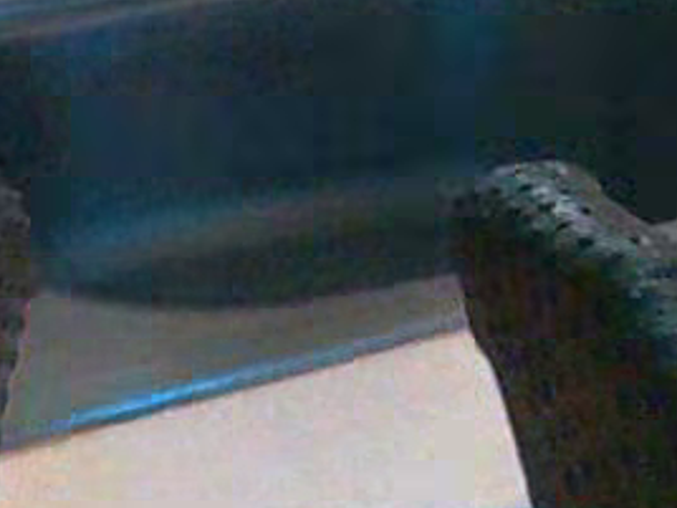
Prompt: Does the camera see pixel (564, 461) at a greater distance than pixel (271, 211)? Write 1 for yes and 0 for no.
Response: 0

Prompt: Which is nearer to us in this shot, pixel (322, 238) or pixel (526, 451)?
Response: Pixel (526, 451)

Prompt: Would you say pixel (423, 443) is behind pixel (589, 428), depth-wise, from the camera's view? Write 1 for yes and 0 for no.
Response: 1

